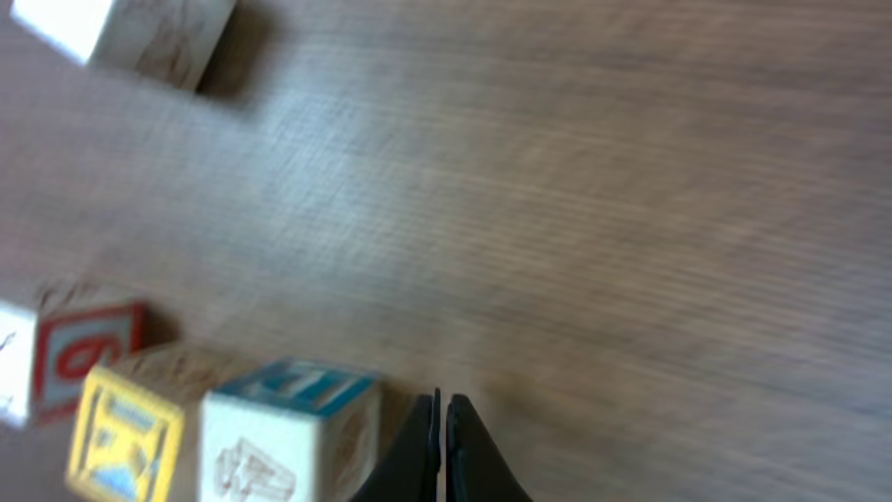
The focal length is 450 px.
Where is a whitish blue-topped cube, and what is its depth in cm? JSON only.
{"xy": [293, 416], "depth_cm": 8.5}
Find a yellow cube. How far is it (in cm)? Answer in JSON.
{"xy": [131, 462], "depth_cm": 10.0}
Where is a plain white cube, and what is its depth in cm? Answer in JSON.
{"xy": [154, 36], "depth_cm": 10.8}
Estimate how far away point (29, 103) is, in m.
0.148
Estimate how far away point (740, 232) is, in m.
0.092
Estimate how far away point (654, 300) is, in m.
0.098
